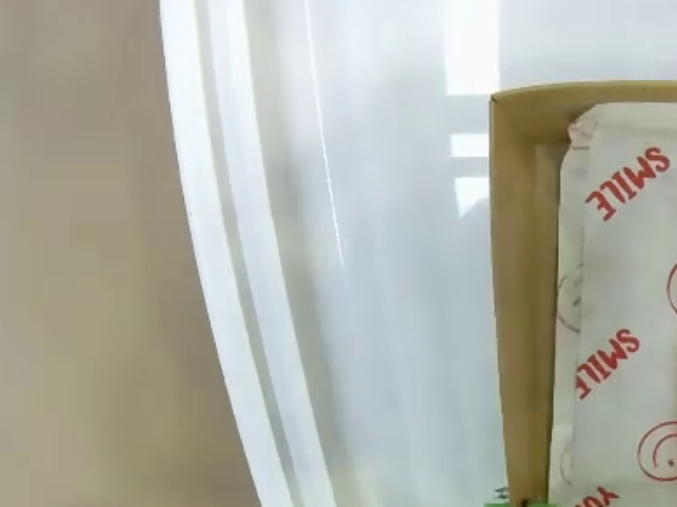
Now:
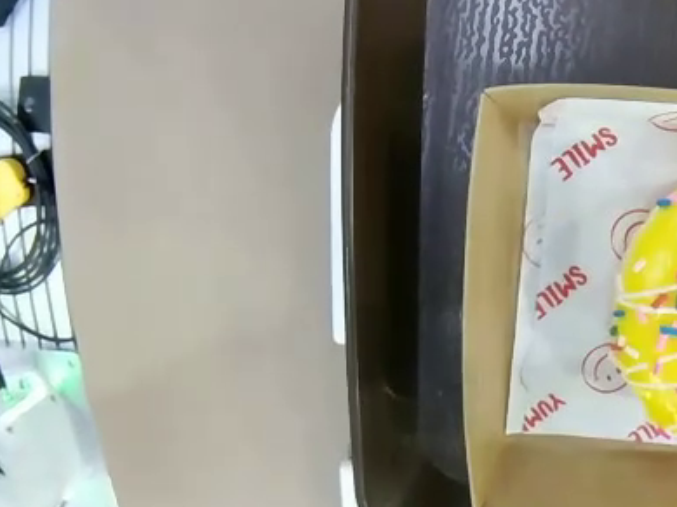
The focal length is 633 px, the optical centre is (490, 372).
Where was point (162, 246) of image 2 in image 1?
out of view
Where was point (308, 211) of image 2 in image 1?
[177, 216]
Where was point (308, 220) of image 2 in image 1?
[180, 237]
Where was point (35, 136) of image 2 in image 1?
out of view
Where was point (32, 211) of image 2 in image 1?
out of view
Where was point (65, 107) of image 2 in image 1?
out of view
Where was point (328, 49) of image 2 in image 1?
out of view
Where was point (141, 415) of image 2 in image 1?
out of view
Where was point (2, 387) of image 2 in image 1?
out of view
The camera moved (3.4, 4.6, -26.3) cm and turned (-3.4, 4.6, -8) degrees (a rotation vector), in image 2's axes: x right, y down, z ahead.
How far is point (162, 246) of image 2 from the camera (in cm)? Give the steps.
Same point in image 1: out of view, so can't triangulate
Depth by eye ≈ 41.5 cm
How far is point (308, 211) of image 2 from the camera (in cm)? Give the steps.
Same point in image 1: (177, 216)
Lens distortion: too large to triangulate
Depth by eye ≈ 40.4 cm
